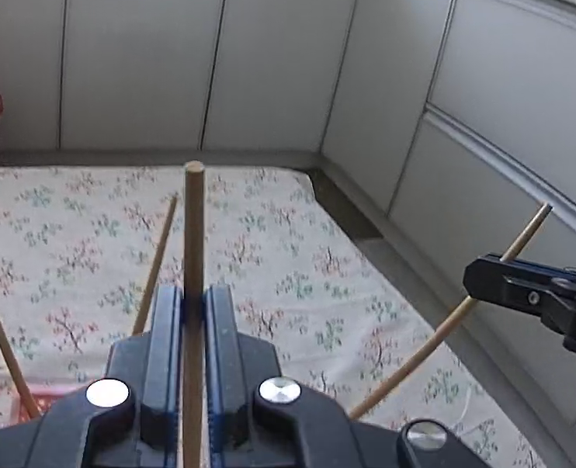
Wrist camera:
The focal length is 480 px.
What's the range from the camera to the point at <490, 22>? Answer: Approximately 875 mm.
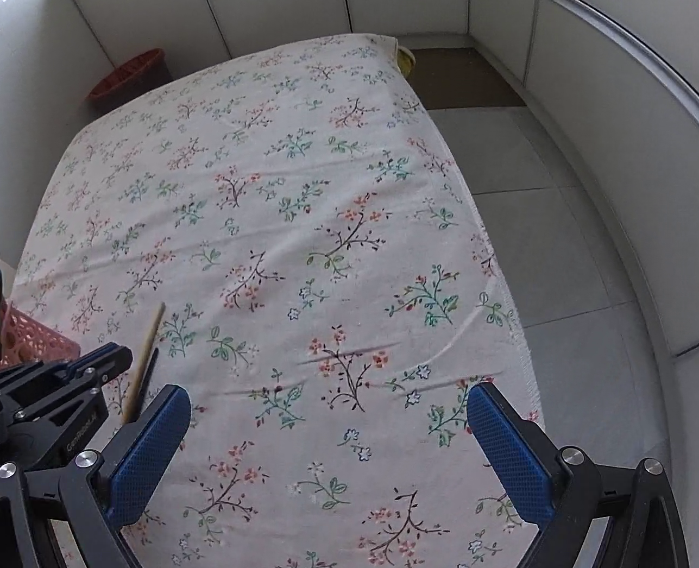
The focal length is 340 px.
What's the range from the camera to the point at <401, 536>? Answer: Approximately 161 mm.
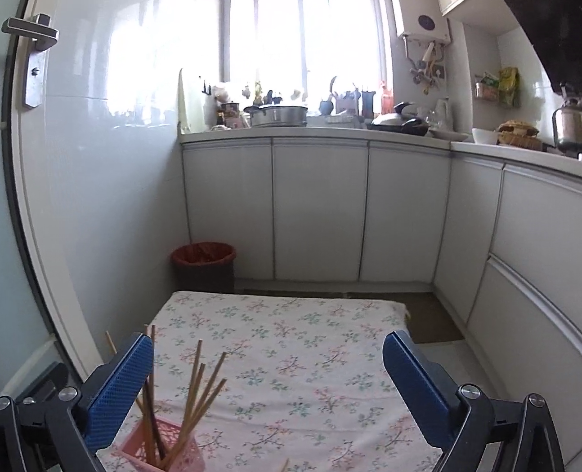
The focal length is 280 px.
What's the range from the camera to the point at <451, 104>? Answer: Approximately 1385 mm.
